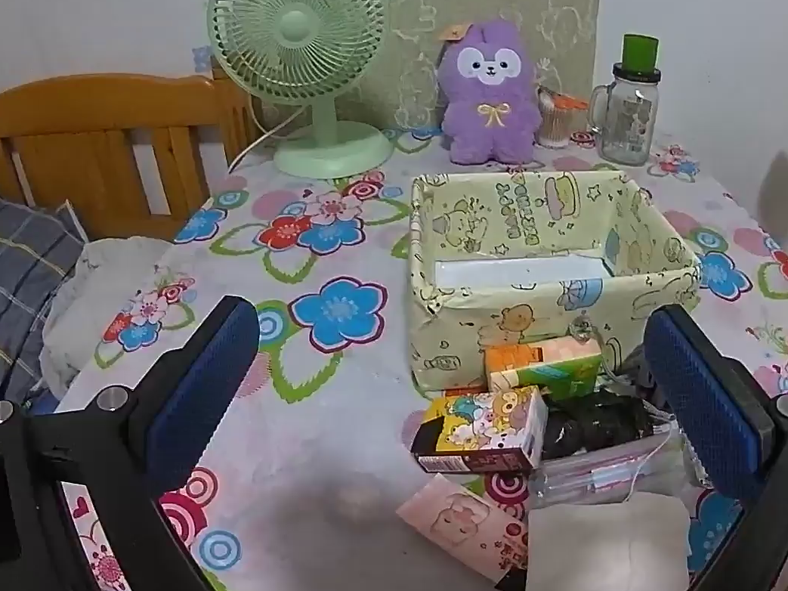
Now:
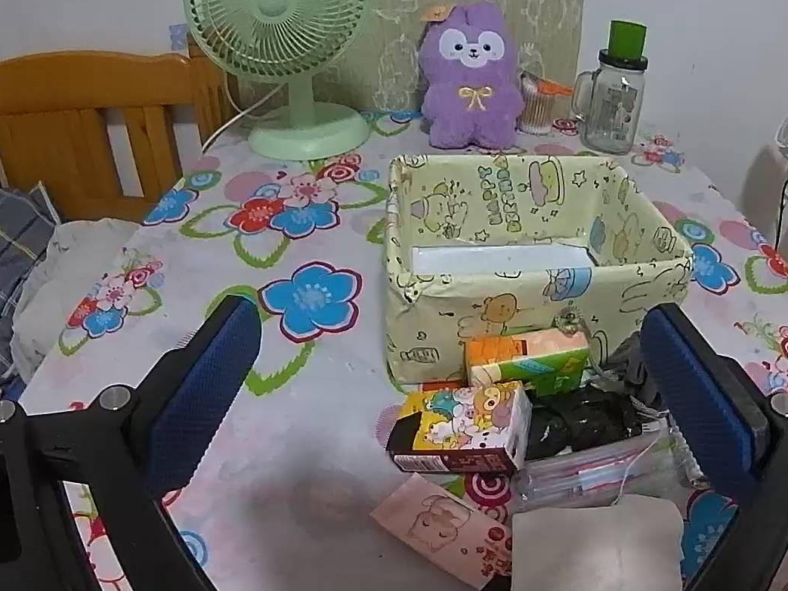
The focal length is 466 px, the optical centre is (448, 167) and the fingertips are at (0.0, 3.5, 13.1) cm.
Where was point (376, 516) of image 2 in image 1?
[401, 514]
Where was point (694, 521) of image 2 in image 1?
[703, 519]
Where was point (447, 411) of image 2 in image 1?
[468, 414]
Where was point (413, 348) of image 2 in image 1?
[436, 356]
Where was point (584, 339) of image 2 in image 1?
[597, 346]
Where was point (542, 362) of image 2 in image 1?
[557, 368]
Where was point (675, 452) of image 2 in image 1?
[684, 452]
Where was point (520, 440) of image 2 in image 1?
[535, 441]
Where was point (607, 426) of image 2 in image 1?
[618, 428]
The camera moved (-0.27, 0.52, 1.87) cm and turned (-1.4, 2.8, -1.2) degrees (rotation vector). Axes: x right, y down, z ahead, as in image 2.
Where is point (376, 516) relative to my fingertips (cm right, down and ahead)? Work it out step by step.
In image 1: (401, 514)
Lens distortion: large, but it mostly cancels out here
With the camera's turn undone = (401, 514) rotated by (1.4, -2.8, 1.2) degrees = (372, 497)
Shift in y = 497 - 516 = -19 px
Pixels from centre = 497 - 167 = 330 px
Depth = (focal length × move down - pixels from centre × move ahead) / shift = (466 × 0.52 - 330 × 1.87) / (-19) = (242.32 - 617.1) / (-19) = -374.78 / (-19) = 19.7 cm
Right of the camera ≈ -3.9 cm
Down from the camera ≈ 18.8 cm
Offset = (right, down, depth) - fingertips = (-3.9, 18.8, 19.7) - (0.0, 3.5, 13.1) = (-3.9, 15.3, 6.6) cm
Between the fingers? no
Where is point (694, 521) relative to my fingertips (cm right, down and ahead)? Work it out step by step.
In image 1: (703, 519)
Lens distortion: too large to triangulate
Estimated depth ≈ 18.6 cm
Right of the camera ≈ 14.6 cm
Down from the camera ≈ 21.0 cm
Offset = (right, down, depth) - fingertips = (14.6, 21.0, 18.6) - (0.0, 3.5, 13.1) = (14.6, 17.5, 5.5) cm
Between the fingers? no
